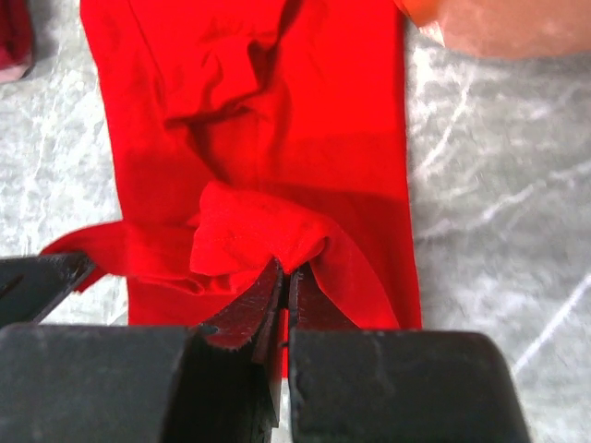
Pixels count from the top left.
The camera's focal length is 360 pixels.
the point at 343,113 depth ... 21.2 cm
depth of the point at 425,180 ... 20.9 cm
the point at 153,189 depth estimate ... 28.1 cm
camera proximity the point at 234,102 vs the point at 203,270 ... The point at 203,270
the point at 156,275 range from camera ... 21.3 cm
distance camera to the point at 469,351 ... 3.3 cm
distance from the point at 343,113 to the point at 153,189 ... 16.1 cm
